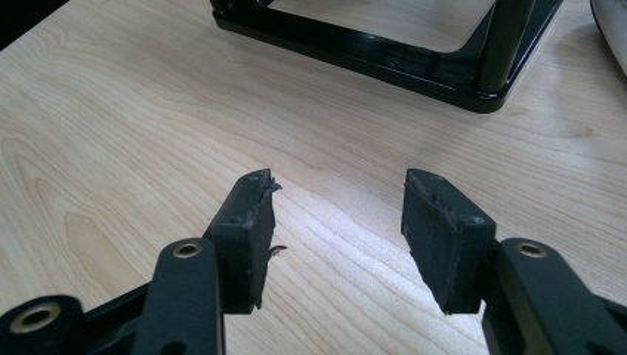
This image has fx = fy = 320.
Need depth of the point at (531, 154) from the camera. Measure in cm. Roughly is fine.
18 centimetres
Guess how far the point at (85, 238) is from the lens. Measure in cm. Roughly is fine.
22 centimetres
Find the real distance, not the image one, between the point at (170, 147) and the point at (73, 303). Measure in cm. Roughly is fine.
21 centimetres
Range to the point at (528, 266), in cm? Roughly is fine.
6 centimetres
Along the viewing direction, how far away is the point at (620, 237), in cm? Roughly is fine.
15 centimetres
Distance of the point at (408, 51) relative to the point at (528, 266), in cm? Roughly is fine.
19 centimetres
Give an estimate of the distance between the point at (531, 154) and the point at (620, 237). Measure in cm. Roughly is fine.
5 centimetres
